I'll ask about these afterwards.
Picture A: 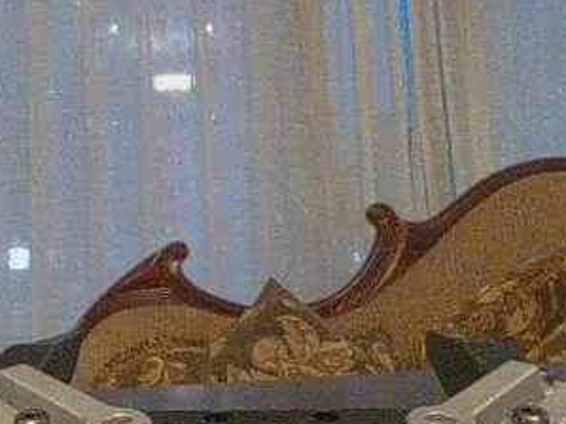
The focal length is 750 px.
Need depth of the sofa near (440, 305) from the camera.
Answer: ~6.5 ft
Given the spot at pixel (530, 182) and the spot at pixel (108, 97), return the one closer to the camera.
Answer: The spot at pixel (530, 182)
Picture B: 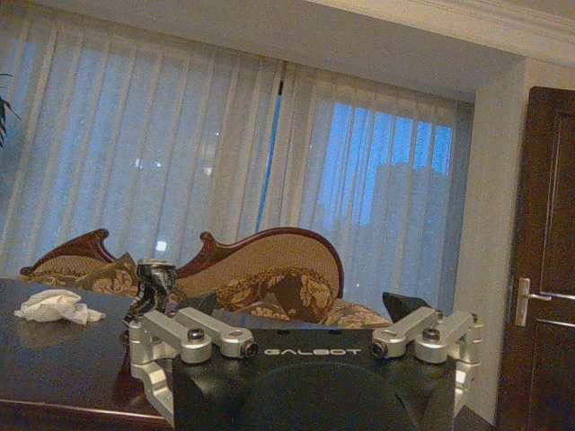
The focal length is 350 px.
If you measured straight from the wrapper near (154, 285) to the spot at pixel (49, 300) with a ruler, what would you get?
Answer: ~0.5 ft
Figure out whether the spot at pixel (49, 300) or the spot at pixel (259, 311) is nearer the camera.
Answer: The spot at pixel (49, 300)
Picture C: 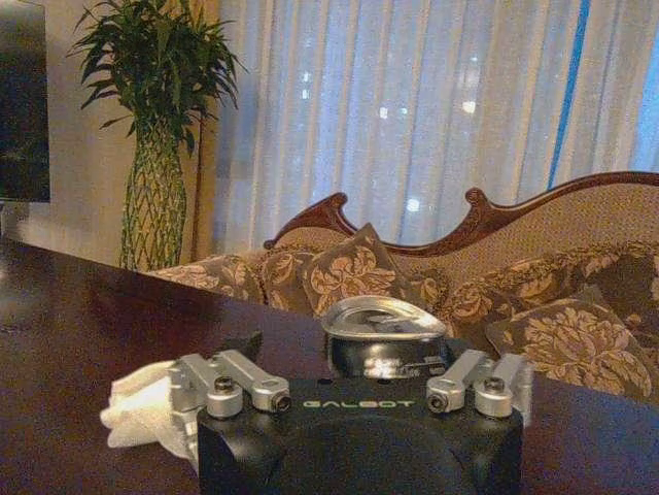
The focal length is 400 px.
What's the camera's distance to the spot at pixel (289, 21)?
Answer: ~8.0 ft
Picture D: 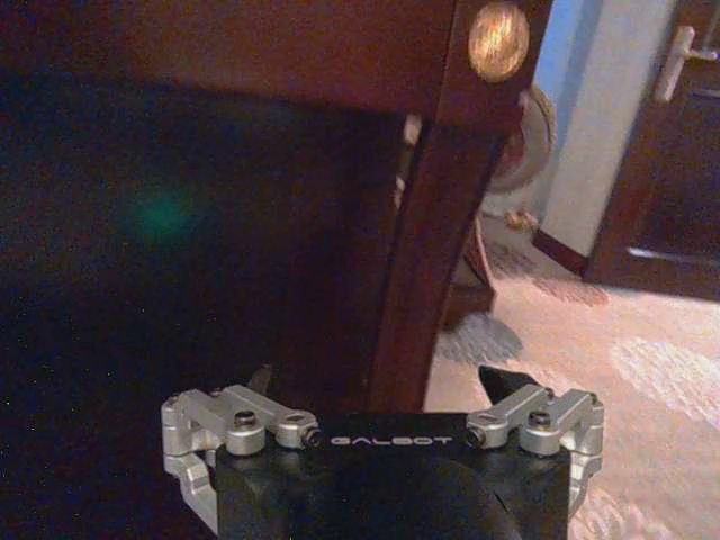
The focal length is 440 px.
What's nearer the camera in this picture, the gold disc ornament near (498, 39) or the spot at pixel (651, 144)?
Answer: The gold disc ornament near (498, 39)
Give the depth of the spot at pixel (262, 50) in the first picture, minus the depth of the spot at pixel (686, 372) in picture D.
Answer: 4.4 ft
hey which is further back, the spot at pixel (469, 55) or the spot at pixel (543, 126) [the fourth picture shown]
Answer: The spot at pixel (543, 126)
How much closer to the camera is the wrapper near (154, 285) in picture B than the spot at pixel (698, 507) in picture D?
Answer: 1.2 ft
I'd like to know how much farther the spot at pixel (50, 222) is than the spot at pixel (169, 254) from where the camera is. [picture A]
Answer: ~1.9 ft
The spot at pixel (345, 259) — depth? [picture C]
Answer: ~4.7 ft
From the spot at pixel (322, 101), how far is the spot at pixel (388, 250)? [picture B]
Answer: ~4.3 ft
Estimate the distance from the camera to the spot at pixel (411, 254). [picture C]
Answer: ~5.4 ft
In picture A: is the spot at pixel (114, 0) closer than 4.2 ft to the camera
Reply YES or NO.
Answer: NO
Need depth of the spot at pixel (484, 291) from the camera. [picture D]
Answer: ~4.3 ft
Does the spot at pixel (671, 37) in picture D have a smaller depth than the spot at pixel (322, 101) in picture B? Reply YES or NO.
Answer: YES
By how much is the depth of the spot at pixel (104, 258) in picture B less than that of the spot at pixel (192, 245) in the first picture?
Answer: 2.5 ft
